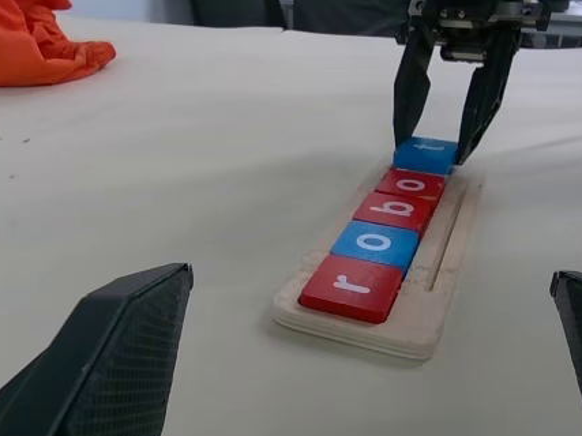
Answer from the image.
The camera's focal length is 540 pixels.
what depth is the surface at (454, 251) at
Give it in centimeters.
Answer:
Around 21.1 centimeters.
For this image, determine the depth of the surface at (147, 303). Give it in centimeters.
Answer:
The surface at (147, 303) sits about 8.1 centimeters away.
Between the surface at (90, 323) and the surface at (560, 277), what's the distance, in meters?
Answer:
Estimated: 0.083 meters.
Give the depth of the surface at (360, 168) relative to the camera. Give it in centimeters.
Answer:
I'd say 29.0 centimeters.
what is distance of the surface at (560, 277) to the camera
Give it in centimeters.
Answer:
About 9.9 centimeters from the camera.
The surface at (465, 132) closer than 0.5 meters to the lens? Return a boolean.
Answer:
true
